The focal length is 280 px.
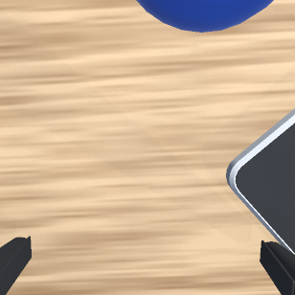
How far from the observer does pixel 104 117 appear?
0.388 ft

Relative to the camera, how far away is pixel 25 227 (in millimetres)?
130

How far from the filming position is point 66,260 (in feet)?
0.439

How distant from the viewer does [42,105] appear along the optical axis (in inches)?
4.61

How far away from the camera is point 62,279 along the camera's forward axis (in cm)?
13.6

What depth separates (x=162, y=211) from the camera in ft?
0.420

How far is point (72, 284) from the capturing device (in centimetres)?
13.7

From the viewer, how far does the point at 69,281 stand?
0.447ft
